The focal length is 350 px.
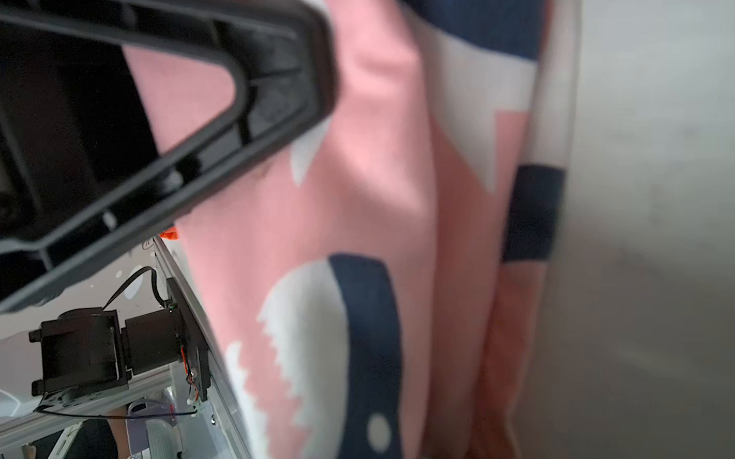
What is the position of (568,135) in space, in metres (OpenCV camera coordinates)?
(0.030, -0.013, 0.055)

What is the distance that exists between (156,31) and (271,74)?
22 millimetres

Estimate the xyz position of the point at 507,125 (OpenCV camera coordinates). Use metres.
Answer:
(0.020, -0.014, 0.052)

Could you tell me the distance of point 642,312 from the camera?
0.190 ft

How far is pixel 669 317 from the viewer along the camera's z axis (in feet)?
0.18

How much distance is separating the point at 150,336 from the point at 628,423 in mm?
448

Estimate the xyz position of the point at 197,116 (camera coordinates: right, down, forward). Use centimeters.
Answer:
(-3.0, -1.9, 5.8)

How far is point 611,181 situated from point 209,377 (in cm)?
40.0

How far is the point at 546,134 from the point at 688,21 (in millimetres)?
19

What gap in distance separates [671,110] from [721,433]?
0.140 feet

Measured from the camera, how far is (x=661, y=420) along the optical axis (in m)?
0.06

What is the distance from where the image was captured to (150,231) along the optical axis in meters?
0.06

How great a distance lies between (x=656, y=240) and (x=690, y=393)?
0.071ft

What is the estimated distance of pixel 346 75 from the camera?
4.9cm

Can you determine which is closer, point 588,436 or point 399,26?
point 399,26

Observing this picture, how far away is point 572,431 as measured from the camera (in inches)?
2.84

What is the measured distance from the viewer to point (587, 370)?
6.7cm

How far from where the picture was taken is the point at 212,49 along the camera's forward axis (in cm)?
4.9

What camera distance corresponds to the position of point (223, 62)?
0.05 m

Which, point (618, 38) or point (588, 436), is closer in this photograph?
point (618, 38)
